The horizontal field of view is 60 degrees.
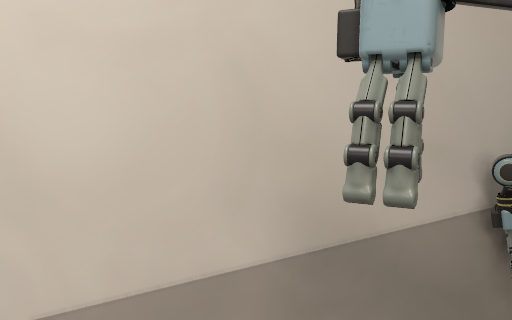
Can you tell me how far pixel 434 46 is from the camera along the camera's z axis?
299mm

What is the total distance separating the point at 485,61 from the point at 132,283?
940 millimetres

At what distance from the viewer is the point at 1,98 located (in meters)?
0.763

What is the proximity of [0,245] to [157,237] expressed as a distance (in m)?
0.262

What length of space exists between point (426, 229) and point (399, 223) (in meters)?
0.071

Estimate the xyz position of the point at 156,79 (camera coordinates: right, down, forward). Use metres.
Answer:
(-0.187, -0.151, 0.841)

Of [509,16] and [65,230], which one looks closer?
[65,230]

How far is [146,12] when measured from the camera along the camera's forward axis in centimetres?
83.6

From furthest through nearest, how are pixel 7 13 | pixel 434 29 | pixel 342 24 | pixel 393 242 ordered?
pixel 393 242
pixel 7 13
pixel 342 24
pixel 434 29

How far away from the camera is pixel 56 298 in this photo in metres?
0.788

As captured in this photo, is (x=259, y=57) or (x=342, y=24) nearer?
(x=342, y=24)

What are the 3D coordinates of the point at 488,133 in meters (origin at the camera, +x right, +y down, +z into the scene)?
(0.559, -0.064, 1.077)

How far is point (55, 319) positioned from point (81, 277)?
0.081m

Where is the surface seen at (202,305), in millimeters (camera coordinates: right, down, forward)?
(-103, 281, 864)

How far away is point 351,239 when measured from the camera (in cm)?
96.5

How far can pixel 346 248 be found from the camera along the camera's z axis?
0.958 m

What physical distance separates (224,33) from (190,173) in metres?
0.283

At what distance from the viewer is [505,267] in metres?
1.088

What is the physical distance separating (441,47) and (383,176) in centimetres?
68.2

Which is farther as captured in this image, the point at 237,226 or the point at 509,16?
the point at 509,16

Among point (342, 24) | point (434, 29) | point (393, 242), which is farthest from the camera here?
point (393, 242)

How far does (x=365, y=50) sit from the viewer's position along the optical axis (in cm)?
31.5

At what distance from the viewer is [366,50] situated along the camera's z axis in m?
0.315
